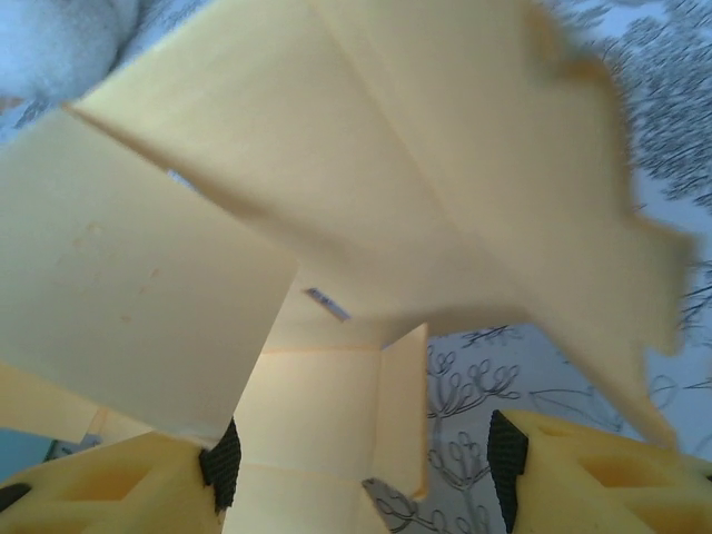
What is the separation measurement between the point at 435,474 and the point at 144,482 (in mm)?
101

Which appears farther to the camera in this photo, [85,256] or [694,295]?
[694,295]

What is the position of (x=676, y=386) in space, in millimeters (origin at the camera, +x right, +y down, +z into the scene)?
(93, 35, 126)

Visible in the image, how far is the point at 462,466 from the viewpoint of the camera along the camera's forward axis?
0.454 feet

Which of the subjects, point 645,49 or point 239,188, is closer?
point 239,188

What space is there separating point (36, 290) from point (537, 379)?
135 millimetres

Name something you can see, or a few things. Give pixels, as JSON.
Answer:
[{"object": "paper box", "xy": [334, 145]}]

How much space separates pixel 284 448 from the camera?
15.4cm

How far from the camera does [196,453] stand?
73 mm

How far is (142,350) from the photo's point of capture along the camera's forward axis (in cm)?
6.9

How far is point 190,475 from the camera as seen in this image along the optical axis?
2.71 inches

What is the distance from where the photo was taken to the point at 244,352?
80 mm

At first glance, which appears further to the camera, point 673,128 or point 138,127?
point 673,128

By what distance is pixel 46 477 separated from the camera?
0.065 m

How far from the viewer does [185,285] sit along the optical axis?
0.076 meters

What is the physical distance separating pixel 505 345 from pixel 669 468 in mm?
84

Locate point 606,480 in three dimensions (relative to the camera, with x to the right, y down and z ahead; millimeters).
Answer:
(42, 36, 73)

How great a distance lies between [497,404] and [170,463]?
0.106m
